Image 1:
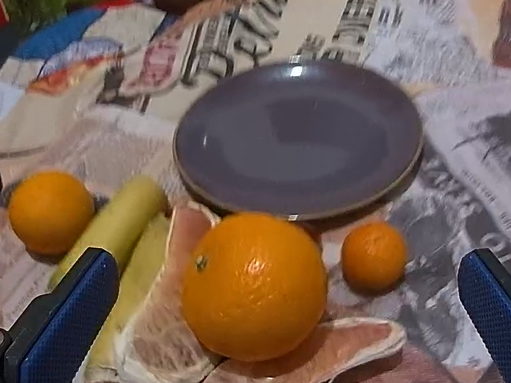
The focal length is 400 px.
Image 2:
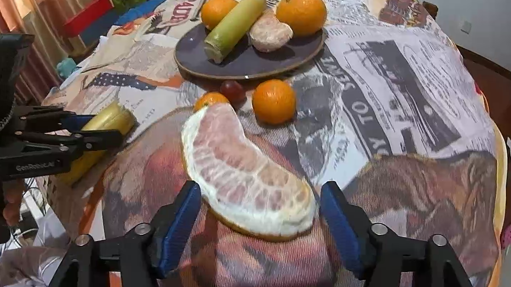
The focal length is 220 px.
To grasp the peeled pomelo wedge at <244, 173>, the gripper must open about 4.9 centimetres.
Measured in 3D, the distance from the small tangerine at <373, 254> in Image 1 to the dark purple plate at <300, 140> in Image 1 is 13.7 centimetres.
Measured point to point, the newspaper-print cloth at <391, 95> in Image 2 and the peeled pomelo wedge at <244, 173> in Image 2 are 16.9 centimetres apart.
